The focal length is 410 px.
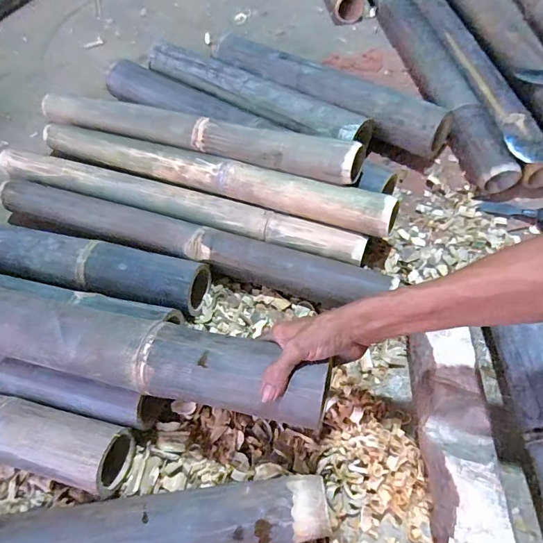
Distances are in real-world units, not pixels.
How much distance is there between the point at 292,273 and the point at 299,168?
0.153 meters

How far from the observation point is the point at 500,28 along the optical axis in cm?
74.3

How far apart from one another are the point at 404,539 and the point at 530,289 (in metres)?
0.306

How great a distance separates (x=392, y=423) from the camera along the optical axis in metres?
0.480

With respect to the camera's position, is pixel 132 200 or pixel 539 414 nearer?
pixel 539 414

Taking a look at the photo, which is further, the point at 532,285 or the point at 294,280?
the point at 294,280

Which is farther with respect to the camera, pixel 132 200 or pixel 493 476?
pixel 132 200

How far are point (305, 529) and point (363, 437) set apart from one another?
11.7 centimetres

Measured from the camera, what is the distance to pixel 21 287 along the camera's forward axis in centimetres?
54.7

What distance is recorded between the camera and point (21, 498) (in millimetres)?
476

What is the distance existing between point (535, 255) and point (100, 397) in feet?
1.453

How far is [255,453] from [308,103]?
0.529 meters

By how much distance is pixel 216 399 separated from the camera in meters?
0.400

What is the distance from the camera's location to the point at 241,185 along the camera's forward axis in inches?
23.42

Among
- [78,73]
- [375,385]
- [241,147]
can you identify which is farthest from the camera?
[78,73]

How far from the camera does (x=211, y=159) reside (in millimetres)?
644

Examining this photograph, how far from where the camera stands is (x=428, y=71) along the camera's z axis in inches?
27.70

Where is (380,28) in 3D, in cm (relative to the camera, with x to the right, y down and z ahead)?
(22.8, -50.6, 85.5)

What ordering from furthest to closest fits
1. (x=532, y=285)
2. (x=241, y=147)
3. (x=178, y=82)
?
(x=178, y=82) > (x=241, y=147) > (x=532, y=285)

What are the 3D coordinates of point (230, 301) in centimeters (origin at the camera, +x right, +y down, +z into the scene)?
(-5.9, 4.3, 58.5)

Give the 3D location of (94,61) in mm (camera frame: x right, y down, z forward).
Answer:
(-395, -469, 918)

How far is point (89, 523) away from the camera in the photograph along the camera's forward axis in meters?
0.413

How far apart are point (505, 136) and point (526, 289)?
0.399 meters
